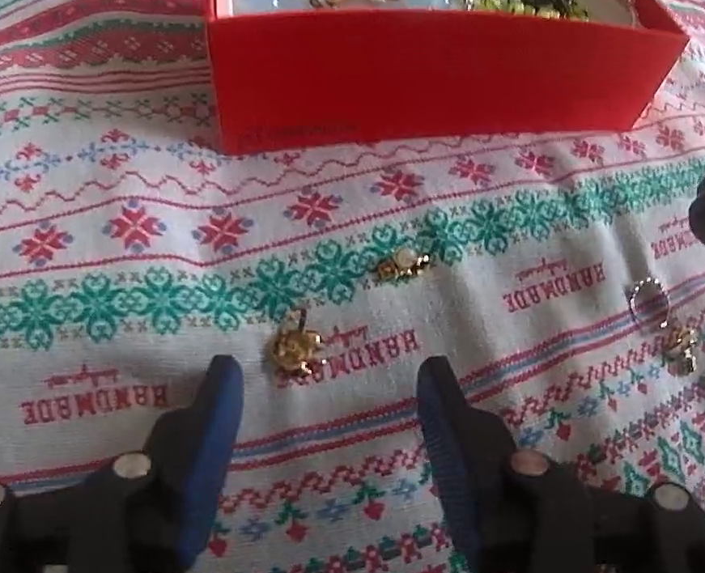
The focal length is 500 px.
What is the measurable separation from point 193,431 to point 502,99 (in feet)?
0.476

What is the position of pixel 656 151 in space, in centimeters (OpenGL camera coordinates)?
(13.6, 5.7, -18.6)

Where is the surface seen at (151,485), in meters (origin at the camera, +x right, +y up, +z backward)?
(-0.032, -0.033, -0.072)

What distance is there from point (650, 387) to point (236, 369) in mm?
124

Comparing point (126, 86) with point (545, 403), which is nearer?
point (545, 403)

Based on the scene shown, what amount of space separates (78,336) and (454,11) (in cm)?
13.5

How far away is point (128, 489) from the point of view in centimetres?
7.0

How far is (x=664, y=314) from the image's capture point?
0.488 feet

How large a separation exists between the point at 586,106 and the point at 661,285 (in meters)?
0.075

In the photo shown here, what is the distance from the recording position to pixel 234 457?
11.3 centimetres

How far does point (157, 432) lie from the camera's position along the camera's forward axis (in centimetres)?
8.6

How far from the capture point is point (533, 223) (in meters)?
0.157

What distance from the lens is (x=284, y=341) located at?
13.3cm

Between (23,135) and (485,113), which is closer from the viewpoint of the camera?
(23,135)

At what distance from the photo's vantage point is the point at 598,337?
0.142m

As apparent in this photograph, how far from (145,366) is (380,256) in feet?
0.240

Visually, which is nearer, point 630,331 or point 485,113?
point 630,331

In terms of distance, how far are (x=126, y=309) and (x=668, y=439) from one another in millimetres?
161

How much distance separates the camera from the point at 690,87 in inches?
8.32

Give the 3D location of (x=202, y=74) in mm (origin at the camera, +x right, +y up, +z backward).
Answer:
(-59, 83, -177)

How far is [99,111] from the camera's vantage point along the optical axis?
0.149 meters
